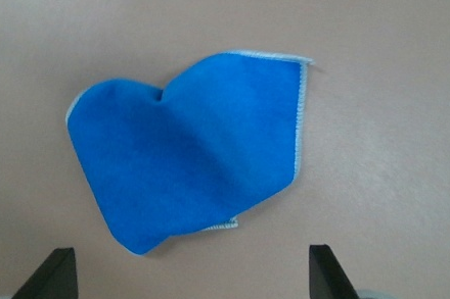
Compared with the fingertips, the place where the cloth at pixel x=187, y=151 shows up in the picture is higher.
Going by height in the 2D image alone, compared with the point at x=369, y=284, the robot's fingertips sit higher.
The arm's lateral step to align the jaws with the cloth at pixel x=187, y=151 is 16 mm to the left.
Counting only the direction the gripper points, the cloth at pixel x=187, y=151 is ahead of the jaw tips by 190 mm.
